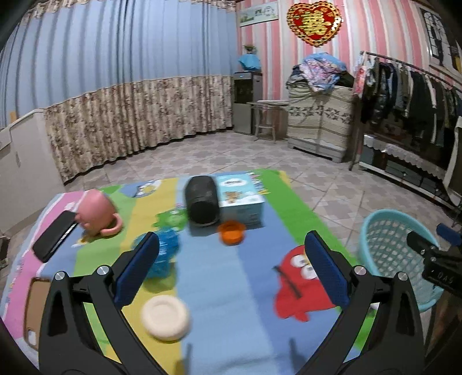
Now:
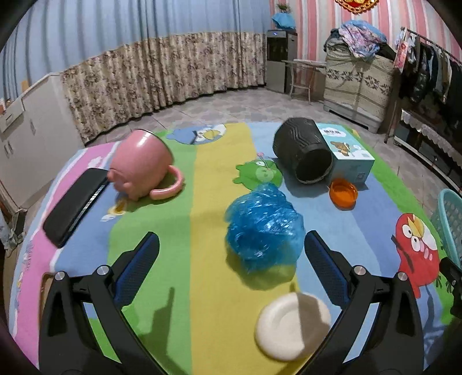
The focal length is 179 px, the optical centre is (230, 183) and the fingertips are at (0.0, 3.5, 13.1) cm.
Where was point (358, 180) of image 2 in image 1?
[253, 220]
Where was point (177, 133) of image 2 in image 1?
[126, 188]
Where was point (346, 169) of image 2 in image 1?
[234, 213]
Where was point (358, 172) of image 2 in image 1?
[249, 214]
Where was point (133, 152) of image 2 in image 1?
[90, 205]
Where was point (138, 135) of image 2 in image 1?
[93, 193]
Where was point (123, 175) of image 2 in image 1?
[84, 219]
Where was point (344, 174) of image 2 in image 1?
[234, 217]
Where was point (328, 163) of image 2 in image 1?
[215, 210]
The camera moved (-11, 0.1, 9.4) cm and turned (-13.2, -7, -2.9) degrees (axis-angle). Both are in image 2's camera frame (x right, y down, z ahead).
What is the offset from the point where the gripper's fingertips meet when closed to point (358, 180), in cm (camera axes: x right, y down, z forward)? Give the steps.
Match in image 1: (253, 220)
Lens distortion: too large to triangulate
Depth by eye ≈ 20.7 cm
Right of the camera ≈ 18.2 cm
Down from the camera ≈ -0.5 cm
Offset = (right, down, depth) − fingertips = (18.2, -0.5, 20.7) − (0.0, 3.5, 13.1) = (18.2, -4.0, 7.6) cm
If I closed now, would that point be between the fingertips? no
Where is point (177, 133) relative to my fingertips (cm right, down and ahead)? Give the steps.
Match in image 1: (126, 188)
Lens distortion: too large to triangulate
Depth by eye ≈ 33.3 cm
Right of the camera ≈ -10.5 cm
Down from the camera ≈ -9.9 cm
Offset = (right, down, depth) − fingertips = (-10.5, -9.9, 33.3) − (0.0, 3.5, 13.1) = (-10.5, -13.4, 20.2) cm
If I closed now, would that point be between the fingertips? no
